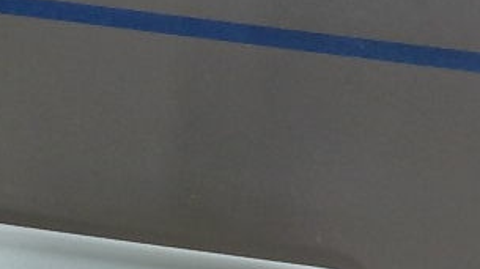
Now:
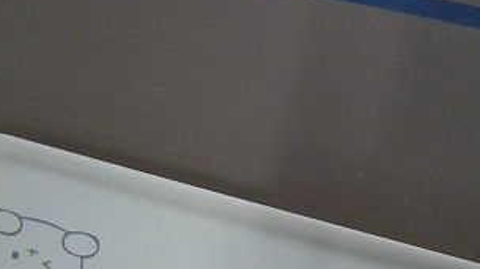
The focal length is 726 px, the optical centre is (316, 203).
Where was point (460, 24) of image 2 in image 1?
[267, 45]
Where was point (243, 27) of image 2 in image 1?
[59, 65]
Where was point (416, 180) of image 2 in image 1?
[244, 195]
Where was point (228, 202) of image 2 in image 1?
[66, 237]
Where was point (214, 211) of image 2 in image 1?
[53, 248]
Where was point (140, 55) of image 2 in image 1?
out of view
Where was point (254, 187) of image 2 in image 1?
[90, 220]
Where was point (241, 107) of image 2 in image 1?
[68, 144]
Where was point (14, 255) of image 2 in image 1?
out of view
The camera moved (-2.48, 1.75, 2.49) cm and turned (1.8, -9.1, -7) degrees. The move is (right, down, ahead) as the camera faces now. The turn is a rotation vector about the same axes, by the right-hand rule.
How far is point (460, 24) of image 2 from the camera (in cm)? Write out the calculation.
Match in image 1: (267, 45)
Lens distortion: small
Without the rotation = (267, 45) rotated by (-1.8, 9.1, 7) degrees = (400, 70)
Shift in x = 400 − 460 = -60 px
Pixels from centre = 400 − 316 = 84 px
Depth = (focal length × move right − pixels from centre × move ahead) ÷ shift = (726 × (-2.48) − 84 × 2.49) ÷ (-60) = (-1800.48 − 209.16) ÷ (-60) = -2009.64 ÷ (-60) = 33.5 cm
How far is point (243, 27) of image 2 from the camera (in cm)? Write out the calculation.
Match in image 1: (59, 65)
Lens distortion: small
Without the rotation = (59, 65) rotated by (-1.8, 9.1, 7) degrees = (200, 71)
Shift in y = 71 − 27 = 44 px
Pixels from centre = 71 − 203 = -132 px
Depth = (focal length × move down − pixels from centre × move ahead) ÷ shift = (726 × 1.75 − (-132) × 2.49) ÷ 44 = (1270.5 − (-328.68)) ÷ 44 = 1599.18 ÷ 44 = 36.3 cm
